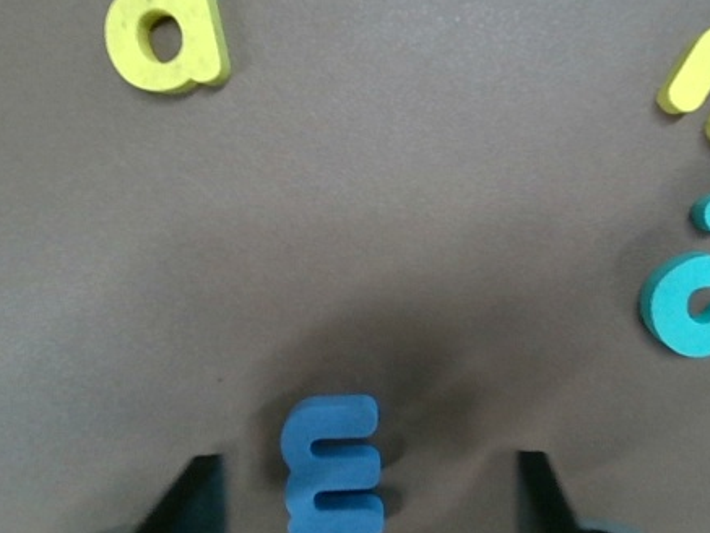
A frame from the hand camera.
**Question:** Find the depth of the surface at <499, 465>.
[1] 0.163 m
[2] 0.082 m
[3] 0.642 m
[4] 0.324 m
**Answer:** 1

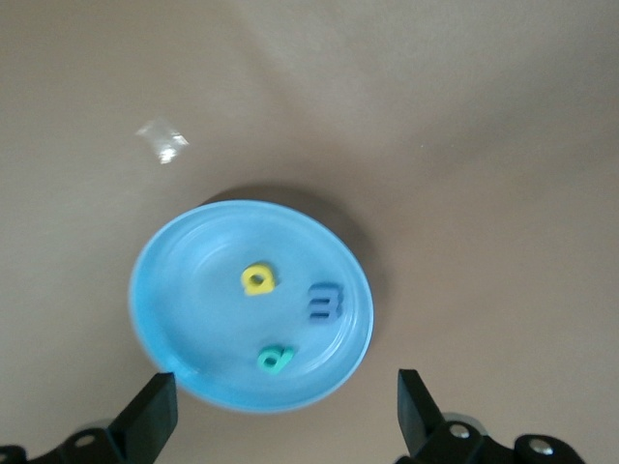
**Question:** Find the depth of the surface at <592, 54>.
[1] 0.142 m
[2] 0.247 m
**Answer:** 2

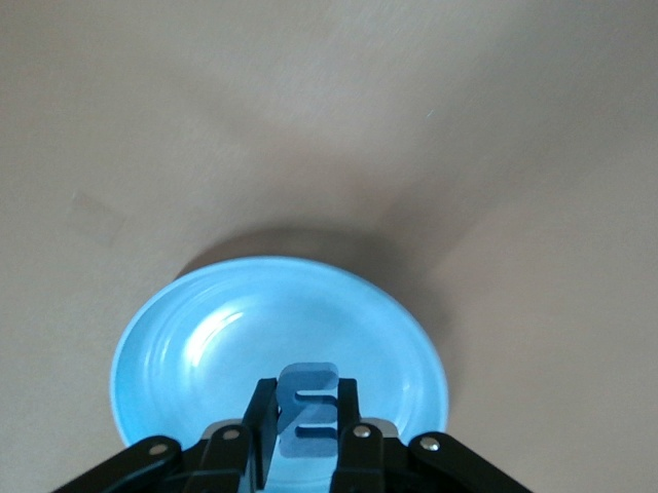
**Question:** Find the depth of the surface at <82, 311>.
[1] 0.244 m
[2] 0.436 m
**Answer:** 1

